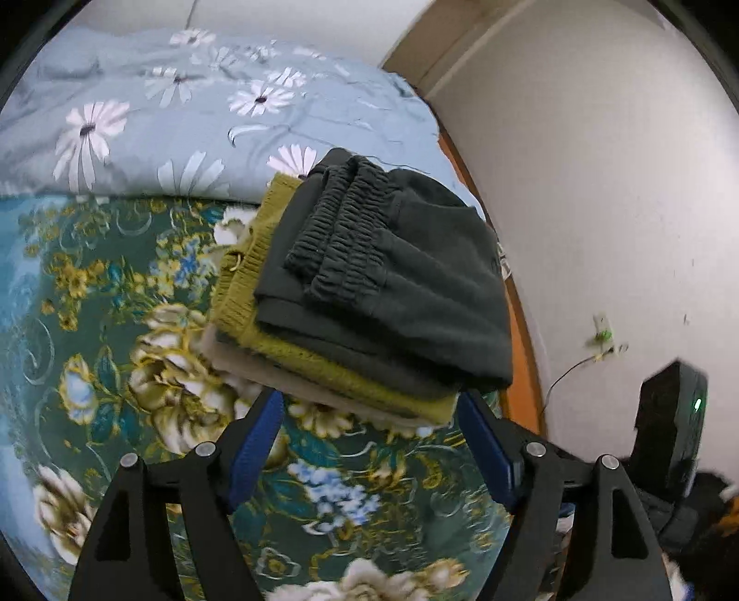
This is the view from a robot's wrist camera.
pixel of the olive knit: (250, 278)
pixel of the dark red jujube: can't see any dark red jujube
